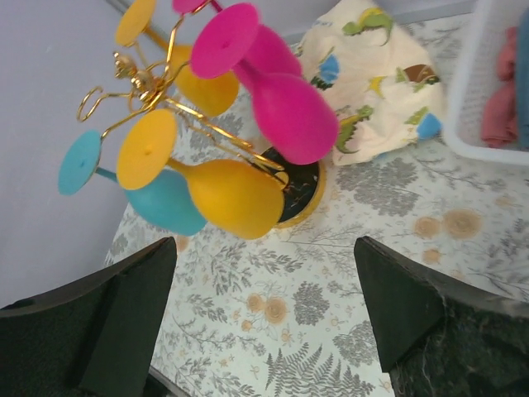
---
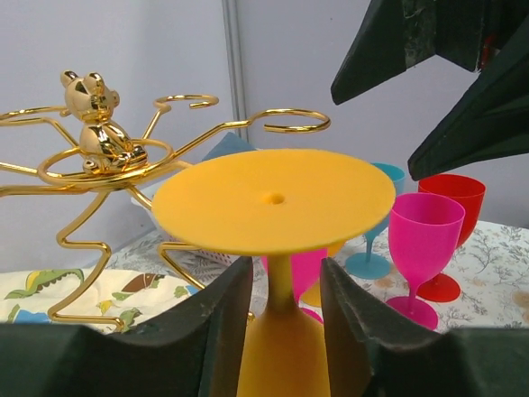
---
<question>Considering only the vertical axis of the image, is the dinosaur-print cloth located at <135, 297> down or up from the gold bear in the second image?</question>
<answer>down</answer>
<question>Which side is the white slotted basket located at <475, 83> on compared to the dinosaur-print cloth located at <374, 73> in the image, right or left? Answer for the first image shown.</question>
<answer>right</answer>
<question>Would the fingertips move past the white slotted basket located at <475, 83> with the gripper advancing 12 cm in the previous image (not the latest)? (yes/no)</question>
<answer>no</answer>
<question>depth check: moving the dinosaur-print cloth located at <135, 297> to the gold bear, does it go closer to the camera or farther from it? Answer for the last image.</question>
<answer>closer</answer>
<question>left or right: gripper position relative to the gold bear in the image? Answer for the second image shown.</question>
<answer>right</answer>
